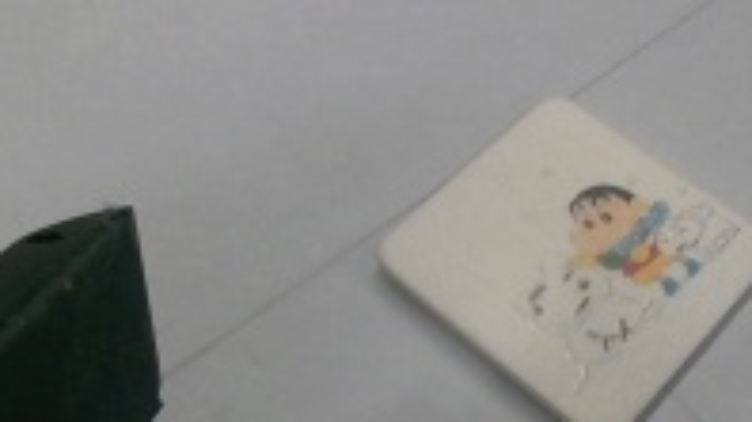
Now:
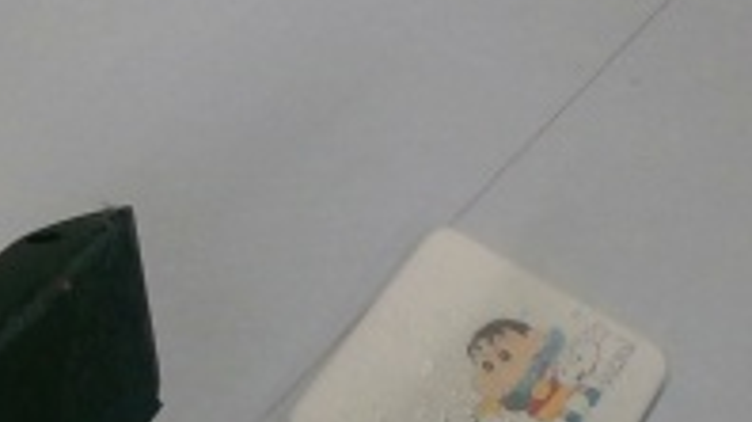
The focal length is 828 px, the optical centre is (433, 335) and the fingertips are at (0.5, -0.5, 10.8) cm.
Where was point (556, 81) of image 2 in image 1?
out of view
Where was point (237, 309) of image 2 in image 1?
[341, 146]
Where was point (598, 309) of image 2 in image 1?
[705, 191]
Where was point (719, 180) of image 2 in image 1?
out of view
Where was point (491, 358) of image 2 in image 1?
[592, 217]
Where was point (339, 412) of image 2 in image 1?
[432, 246]
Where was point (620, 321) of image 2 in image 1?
[727, 205]
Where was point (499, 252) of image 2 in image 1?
[611, 127]
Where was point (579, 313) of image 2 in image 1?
[685, 191]
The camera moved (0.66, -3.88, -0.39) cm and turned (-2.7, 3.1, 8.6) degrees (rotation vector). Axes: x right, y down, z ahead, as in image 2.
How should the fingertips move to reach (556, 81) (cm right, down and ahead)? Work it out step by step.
Same point in image 1: out of view, so can't triangulate
Depth by eye ≈ 20.2 cm
Right of the camera = (x - centre x) * depth / focal length = (556 - 433) * 20.2 / 828 = 3.0 cm
Down from the camera = (y - centre y) * depth / focal length = (81 - 335) * 20.2 / 828 = -6.2 cm
Offset = (right, down, depth) - fingertips = (3.0, -6.2, 20.2) - (0.5, -0.5, 10.8) = (2.5, -5.7, 9.4) cm
Is that point where the fingertips would close? no
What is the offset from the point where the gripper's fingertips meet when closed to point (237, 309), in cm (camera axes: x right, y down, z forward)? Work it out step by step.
Same point in image 1: (341, 146)
Lens distortion: small
With the camera's turn undone = (341, 146) rotated by (2.7, -3.1, -8.6) degrees = (263, 123)
Parallax in y = 123 - 309 = -186 px
Pixels from centre = 123 - 335 = -212 px
Depth = (focal length * move down - pixels from centre * move ahead) / parallax = (828 * (-3.88) - (-212) * (-0.39)) / (-186) = (-3212.64 - 82.68) / (-186) = -3295.32 / (-186) = 17.7 cm
Right of the camera = (x - centre x) * depth / focal length = (237 - 433) * 17.7 / 828 = -4.2 cm
Down from the camera = (y - centre y) * depth / focal length = (309 - 335) * 17.7 / 828 = -0.6 cm
Offset = (right, down, depth) - fingertips = (-4.2, -0.6, 17.7) - (0.5, -0.5, 10.8) = (-4.7, -0.1, 6.9) cm
Is that point where the fingertips would close? no
